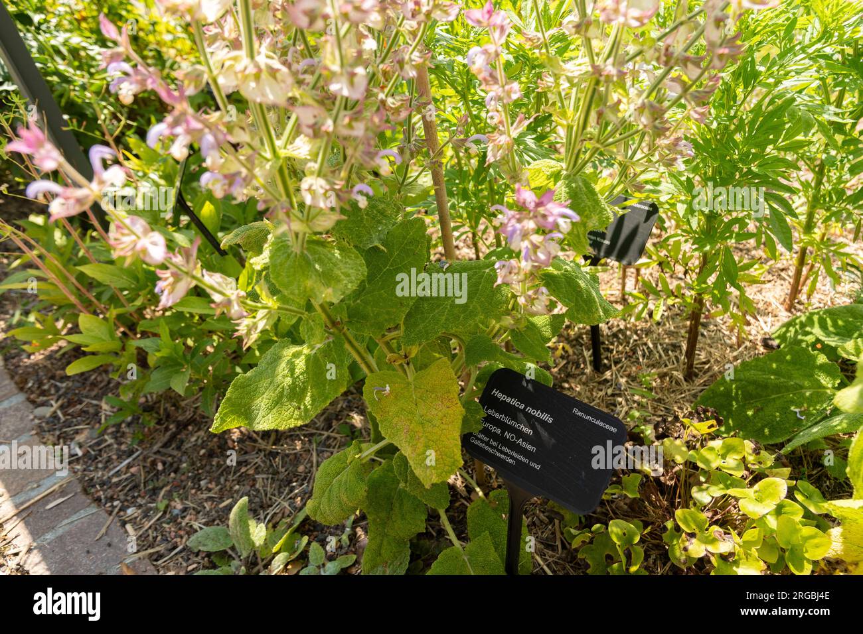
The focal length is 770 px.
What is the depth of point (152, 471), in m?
1.003
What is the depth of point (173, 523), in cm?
94.1
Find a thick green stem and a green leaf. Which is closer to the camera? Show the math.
Thick green stem: at (804, 235), depth ≈ 90.5 cm
Green leaf: at (775, 393), depth ≈ 81.9 cm
Comparison: 81.9 < 90.5
Closer: green leaf
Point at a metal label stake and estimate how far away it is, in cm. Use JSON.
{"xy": [514, 524], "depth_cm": 71.7}
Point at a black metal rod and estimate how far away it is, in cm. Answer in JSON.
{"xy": [595, 331], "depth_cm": 96.5}
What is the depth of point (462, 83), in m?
0.829
